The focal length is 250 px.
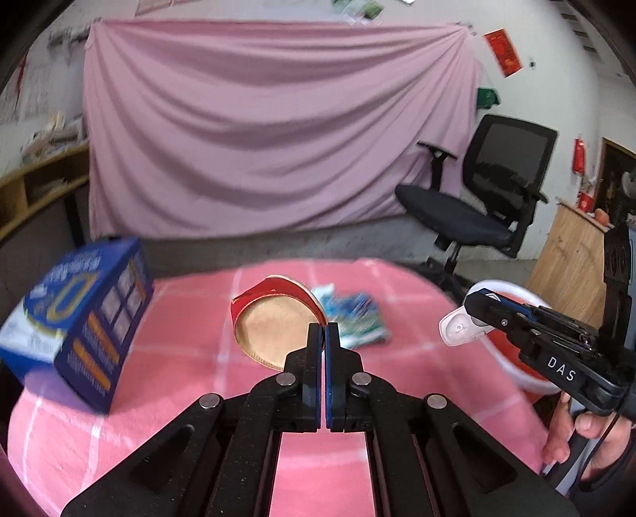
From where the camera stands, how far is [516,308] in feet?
0.42

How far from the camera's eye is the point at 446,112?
2.912 ft

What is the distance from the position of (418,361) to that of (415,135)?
3.450 ft

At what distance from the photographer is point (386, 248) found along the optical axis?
4.374 ft

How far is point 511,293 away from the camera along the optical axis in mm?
399

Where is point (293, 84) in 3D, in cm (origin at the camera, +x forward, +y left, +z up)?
(76.0, 10.1, 72.5)

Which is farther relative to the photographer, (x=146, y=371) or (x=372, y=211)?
(x=372, y=211)

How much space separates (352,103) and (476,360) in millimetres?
988

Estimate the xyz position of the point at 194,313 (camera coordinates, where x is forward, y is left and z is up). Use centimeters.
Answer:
(24.7, 13.9, -5.0)

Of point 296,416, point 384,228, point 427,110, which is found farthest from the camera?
point 384,228

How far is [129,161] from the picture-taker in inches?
27.18

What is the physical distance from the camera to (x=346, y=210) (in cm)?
107.1

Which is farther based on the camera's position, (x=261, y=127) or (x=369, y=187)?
(x=369, y=187)

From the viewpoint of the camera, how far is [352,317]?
0.25 m

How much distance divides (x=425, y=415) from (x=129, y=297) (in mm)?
267

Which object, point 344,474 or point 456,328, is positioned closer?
point 344,474

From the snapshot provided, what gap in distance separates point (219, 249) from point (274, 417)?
46.16 inches

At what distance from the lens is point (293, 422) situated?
0.07m

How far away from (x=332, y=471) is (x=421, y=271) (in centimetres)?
109.5

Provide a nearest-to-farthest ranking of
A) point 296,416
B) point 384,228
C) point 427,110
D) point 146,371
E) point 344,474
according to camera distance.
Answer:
point 296,416 → point 344,474 → point 146,371 → point 427,110 → point 384,228

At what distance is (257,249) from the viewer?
1.18 metres

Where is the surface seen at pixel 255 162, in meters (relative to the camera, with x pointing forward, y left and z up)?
(0.883, 0.252, 0.421)

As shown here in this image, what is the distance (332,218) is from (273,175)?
330 millimetres
